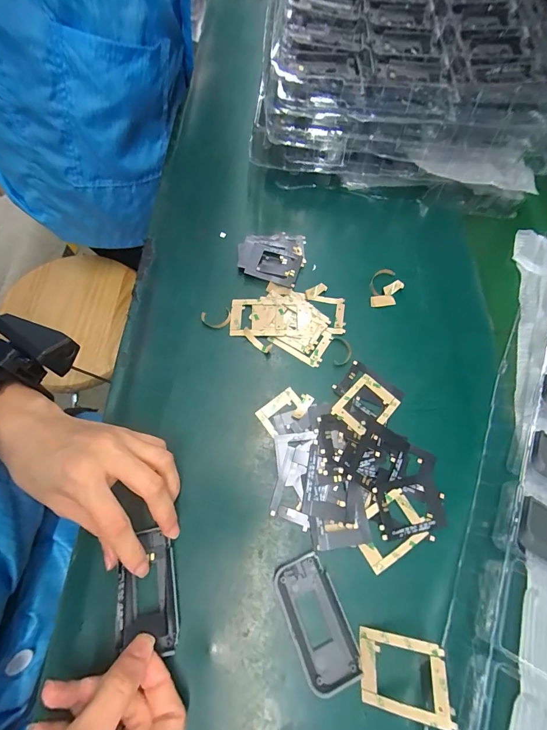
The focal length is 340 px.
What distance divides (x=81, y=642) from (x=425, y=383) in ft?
1.082

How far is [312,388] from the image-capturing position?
0.312 metres

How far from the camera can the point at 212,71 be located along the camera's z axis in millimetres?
473

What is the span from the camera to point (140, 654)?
22.2cm

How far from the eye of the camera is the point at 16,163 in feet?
1.477

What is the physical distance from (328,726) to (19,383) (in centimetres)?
32.7

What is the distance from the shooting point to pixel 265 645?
24.9 centimetres

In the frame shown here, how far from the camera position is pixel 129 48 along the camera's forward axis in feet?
1.221

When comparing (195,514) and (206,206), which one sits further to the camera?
(206,206)

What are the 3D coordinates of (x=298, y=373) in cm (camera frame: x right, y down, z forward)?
(2.2, 0.6, 32.0)

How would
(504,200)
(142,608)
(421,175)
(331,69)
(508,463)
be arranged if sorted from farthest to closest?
(504,200)
(421,175)
(331,69)
(508,463)
(142,608)

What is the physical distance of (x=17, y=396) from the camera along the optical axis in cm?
27.2

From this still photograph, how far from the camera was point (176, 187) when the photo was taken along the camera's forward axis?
0.393 metres

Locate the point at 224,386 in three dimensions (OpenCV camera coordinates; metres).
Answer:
(-0.045, 0.018, 0.312)

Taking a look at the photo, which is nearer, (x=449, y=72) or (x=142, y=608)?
(x=142, y=608)

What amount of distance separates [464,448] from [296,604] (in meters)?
0.183

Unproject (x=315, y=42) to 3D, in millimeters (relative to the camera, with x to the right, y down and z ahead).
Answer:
(43, -342, 343)

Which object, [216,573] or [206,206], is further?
[206,206]

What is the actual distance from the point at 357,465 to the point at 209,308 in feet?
0.639

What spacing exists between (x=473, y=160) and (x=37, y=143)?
1.728 ft

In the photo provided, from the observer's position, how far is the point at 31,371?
278mm

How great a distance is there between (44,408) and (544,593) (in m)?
0.396

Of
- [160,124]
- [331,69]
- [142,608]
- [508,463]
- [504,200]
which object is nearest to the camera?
[142,608]
